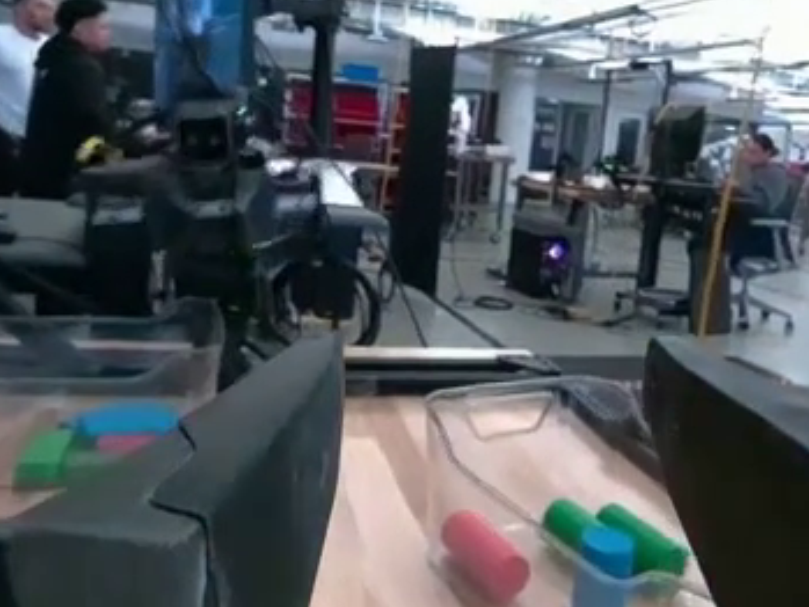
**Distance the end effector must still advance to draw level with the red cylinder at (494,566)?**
Something like 25.9 centimetres.

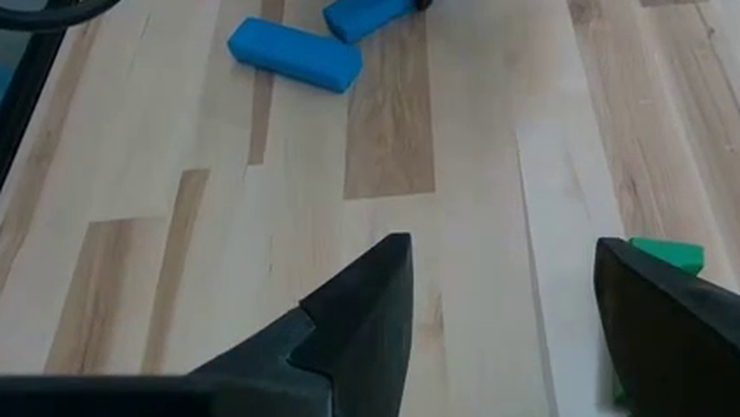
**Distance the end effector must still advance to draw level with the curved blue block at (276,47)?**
Something like 22.5 centimetres.

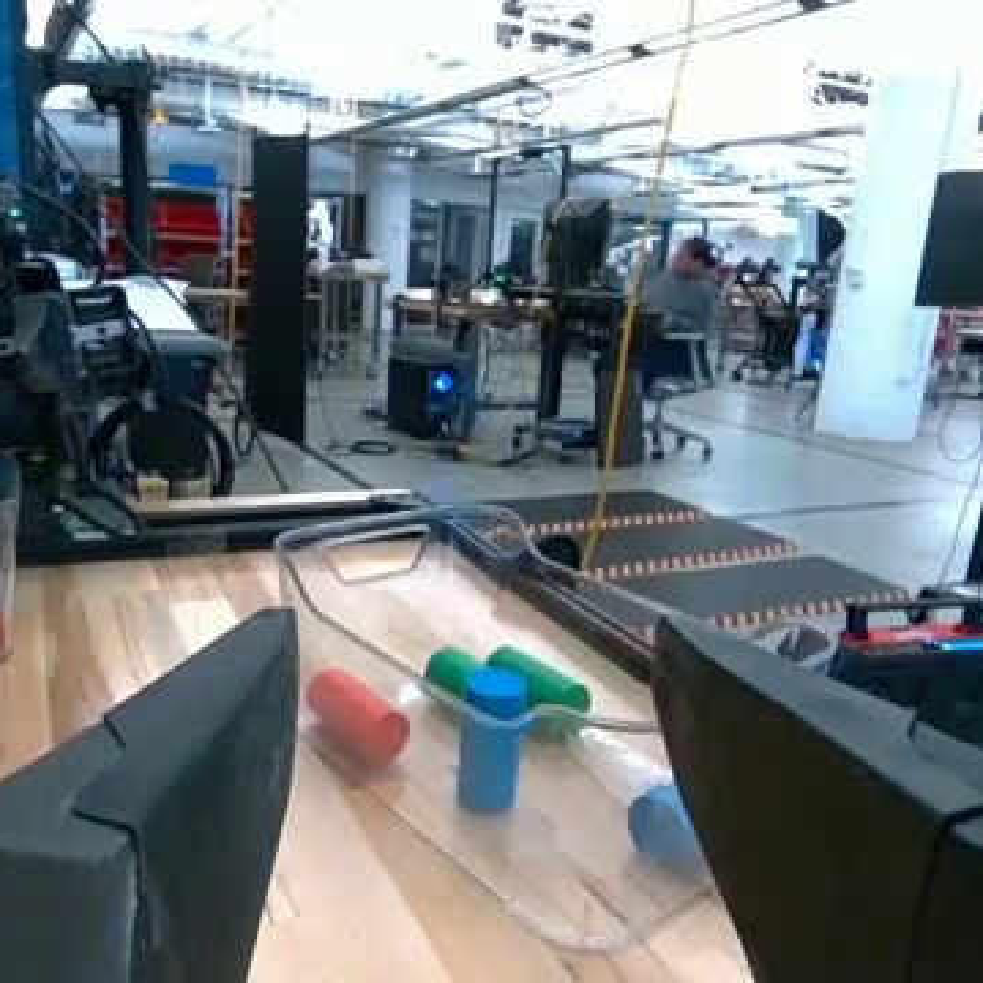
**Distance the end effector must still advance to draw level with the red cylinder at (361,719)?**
Something like 29.7 centimetres.

